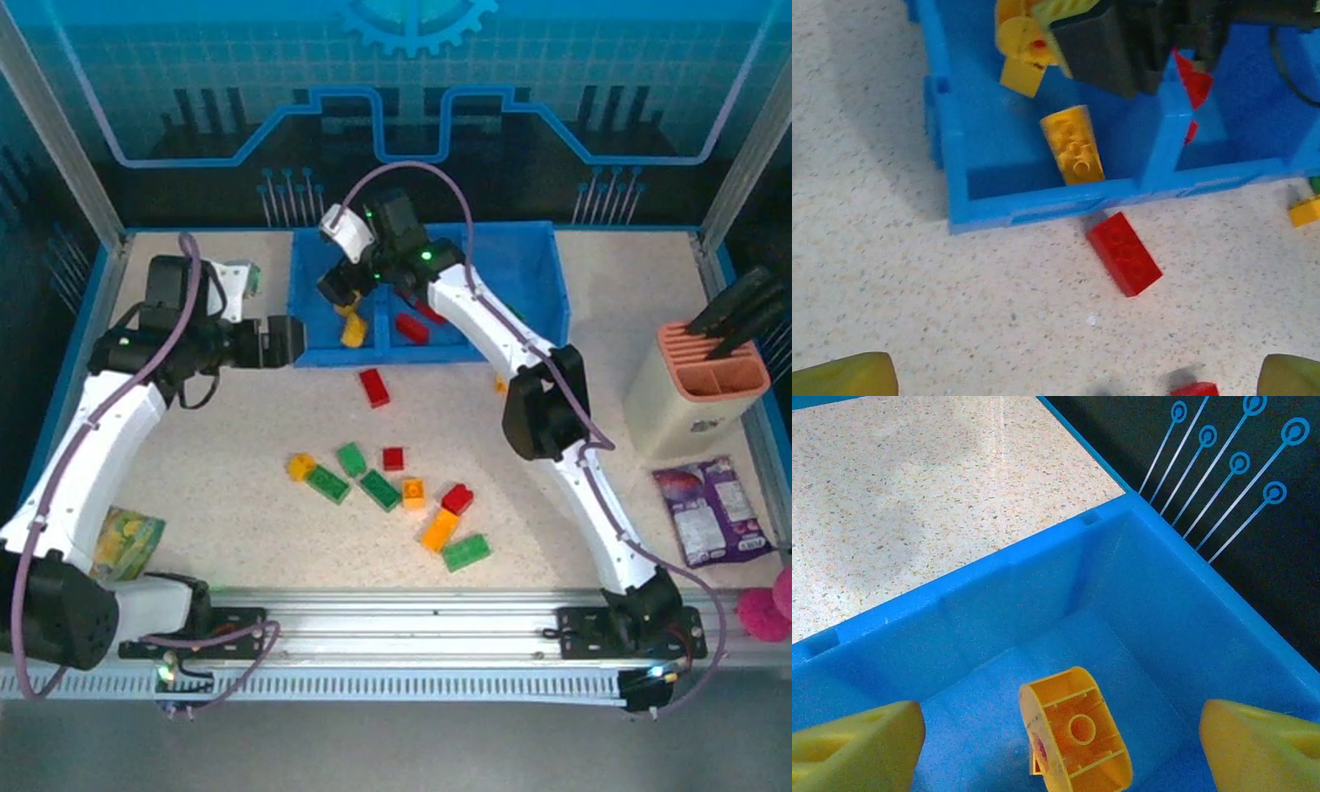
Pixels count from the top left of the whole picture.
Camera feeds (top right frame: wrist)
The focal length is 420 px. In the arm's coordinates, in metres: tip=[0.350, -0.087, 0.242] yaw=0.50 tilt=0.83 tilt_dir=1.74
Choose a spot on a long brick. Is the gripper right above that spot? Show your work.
Long brick: at (1071, 145)
Spot straight below the gripper: (972, 360)
Offset right in the image: about 0.060 m
Offset up in the image: about 0.160 m
Image right, in the arm's axes = (cos(yaw), sin(yaw)) = (cos(0.50), sin(0.50)) = (0.878, 0.479)
Image up, in the arm's axes = (-sin(yaw), cos(yaw)) = (-0.479, 0.878)
Move = offset right * image right + offset up * image up = 0.060 * (0.878, 0.479) + 0.160 * (-0.479, 0.878) = (-0.024, 0.169) m
New position = tip + move = (0.350, -0.087) + (-0.024, 0.169) = (0.326, 0.082) m
Length of the move = sqrt((-0.024)^2 + 0.169^2) = 0.171 m
Lined up (within 0.02 m)? 0.171 >= 0.02, so no
